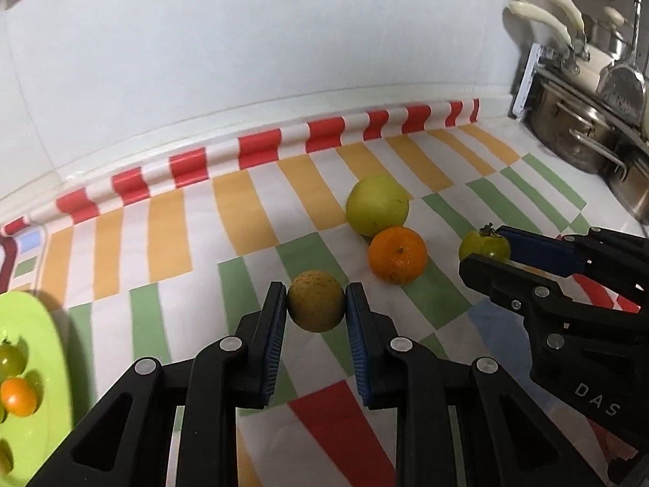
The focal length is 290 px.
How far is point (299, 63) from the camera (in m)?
0.261
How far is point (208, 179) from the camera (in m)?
0.280
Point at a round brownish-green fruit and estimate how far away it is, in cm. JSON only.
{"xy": [314, 293], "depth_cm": 11.3}
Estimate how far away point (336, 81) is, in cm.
29.3
